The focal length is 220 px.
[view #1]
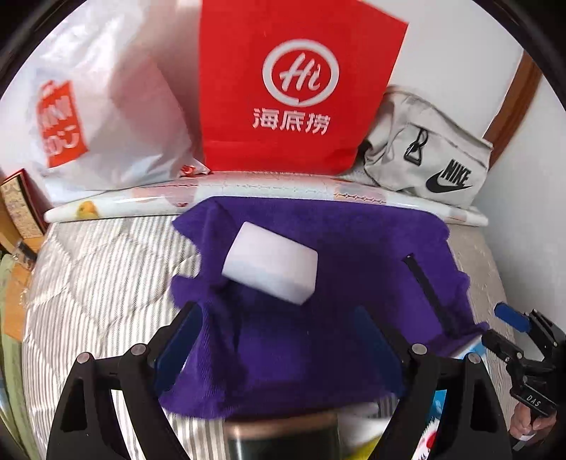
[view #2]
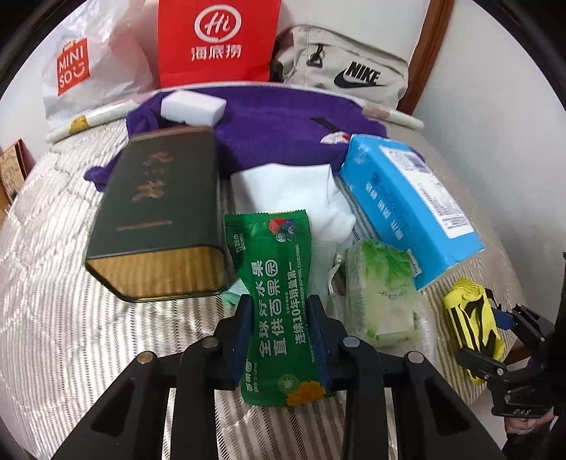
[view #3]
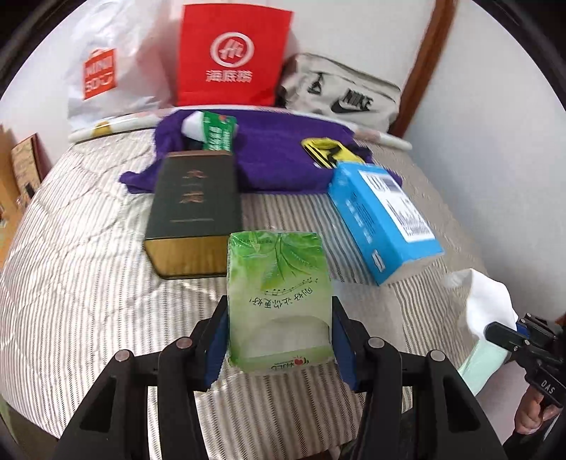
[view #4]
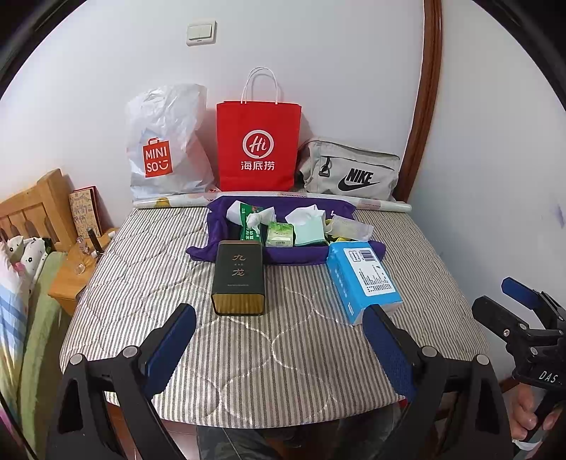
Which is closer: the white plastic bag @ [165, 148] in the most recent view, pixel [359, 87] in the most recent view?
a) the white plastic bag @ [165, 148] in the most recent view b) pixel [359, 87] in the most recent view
a
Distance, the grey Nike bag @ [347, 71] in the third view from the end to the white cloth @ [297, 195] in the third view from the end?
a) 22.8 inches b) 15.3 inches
b
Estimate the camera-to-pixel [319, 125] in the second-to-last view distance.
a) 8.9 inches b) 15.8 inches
b
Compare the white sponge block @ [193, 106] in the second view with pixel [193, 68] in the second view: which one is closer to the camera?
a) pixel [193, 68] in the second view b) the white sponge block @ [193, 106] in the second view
b
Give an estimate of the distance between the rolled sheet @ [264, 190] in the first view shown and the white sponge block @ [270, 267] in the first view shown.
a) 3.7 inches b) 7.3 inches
a
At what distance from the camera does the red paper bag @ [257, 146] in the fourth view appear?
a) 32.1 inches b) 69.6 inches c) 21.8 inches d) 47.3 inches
c
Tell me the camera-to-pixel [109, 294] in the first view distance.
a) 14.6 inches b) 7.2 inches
b
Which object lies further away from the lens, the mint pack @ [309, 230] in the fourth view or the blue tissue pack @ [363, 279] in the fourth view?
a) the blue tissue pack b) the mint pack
b
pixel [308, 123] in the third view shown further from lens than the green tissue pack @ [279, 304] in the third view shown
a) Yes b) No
a
